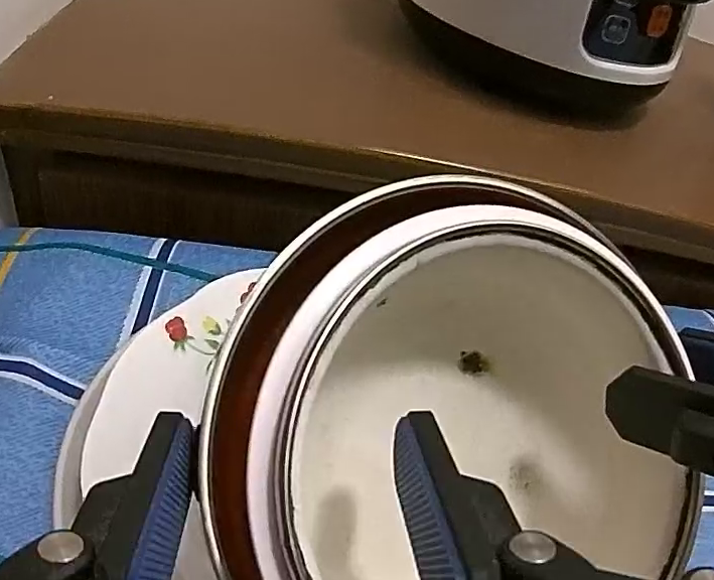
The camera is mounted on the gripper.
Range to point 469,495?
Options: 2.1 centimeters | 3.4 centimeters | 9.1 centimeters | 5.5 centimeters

9.1 centimeters

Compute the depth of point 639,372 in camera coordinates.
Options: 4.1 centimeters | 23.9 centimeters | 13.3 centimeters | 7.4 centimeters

13.3 centimeters

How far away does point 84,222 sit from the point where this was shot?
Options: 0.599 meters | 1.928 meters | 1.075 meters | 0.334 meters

0.334 meters

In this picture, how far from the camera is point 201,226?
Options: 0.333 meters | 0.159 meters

0.333 meters

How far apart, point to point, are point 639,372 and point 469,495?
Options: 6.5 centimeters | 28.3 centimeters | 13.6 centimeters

6.5 centimeters

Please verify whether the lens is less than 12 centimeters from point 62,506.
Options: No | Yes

No

